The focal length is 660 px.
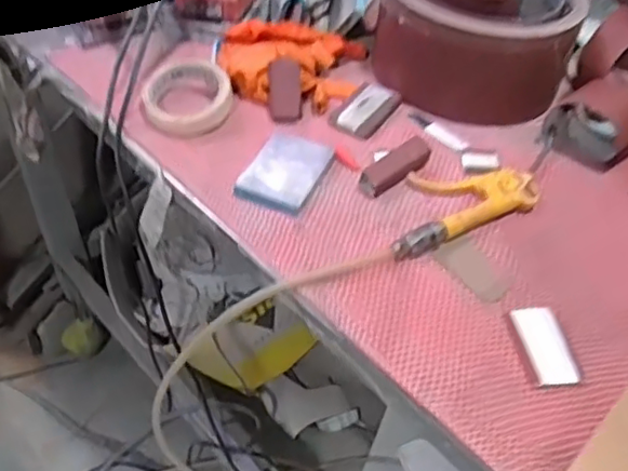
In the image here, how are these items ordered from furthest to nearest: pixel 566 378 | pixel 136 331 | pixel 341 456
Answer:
1. pixel 341 456
2. pixel 136 331
3. pixel 566 378

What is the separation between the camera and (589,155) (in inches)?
27.66

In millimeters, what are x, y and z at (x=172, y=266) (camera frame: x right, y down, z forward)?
(-247, 54, 1162)

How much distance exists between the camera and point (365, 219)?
0.64 meters

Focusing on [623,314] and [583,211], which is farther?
[583,211]

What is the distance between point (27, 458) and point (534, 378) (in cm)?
103.3

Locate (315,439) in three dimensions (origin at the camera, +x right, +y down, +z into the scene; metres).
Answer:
(0.002, 0.392, 1.279)

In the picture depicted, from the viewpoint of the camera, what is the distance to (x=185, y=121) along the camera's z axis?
69.7cm

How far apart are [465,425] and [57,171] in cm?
94.3

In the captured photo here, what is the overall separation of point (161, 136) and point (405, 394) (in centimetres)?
37.5

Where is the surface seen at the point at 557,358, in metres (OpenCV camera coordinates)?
(0.192, 0.097, 0.524)

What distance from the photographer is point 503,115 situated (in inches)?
30.59

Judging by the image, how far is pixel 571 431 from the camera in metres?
0.49

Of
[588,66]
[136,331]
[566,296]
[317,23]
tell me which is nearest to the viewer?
[566,296]

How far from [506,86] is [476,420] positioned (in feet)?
1.36

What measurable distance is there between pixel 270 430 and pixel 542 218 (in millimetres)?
799

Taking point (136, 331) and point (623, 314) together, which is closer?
point (623, 314)

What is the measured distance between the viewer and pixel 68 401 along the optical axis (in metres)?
1.29

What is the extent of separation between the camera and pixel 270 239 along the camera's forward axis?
2.006 ft

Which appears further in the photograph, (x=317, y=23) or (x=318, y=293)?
(x=317, y=23)

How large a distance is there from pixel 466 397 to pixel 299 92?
38.1 cm

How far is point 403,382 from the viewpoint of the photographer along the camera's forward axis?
51.2cm

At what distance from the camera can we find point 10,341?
1357 mm
